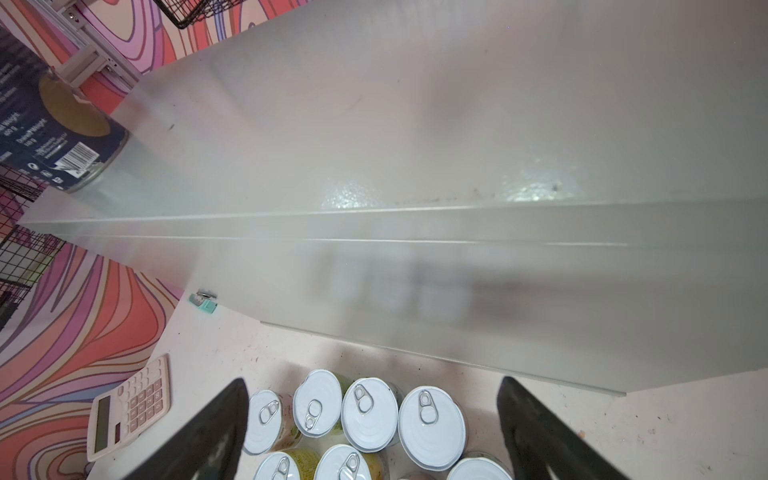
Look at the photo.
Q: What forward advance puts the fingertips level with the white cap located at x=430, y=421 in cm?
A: 12.2
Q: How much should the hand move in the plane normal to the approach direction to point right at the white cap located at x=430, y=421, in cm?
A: right 7.3, down 22.1
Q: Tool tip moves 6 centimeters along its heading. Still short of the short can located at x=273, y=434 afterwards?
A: yes
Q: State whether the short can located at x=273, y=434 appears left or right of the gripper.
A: left
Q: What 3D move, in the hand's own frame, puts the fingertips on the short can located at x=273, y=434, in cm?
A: left 12.4, down 29.5, forward 15.3
